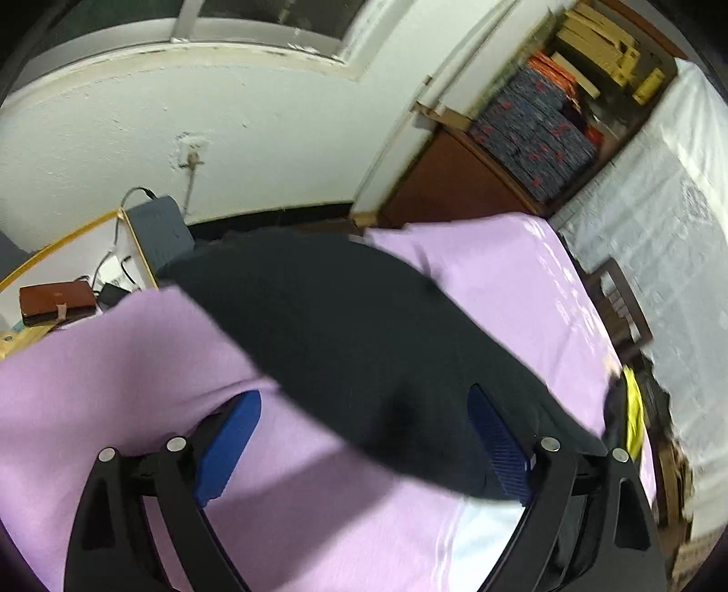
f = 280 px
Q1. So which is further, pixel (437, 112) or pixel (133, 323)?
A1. pixel (437, 112)

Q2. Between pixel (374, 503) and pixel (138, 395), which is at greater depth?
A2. Pixel (374, 503) sits farther back.

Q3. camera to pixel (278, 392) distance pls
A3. 12.2 cm or so.

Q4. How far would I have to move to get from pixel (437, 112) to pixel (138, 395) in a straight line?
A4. Looks like 121.3 cm.

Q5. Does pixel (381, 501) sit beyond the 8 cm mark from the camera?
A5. yes

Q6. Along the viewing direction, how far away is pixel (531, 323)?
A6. 27.2 cm.

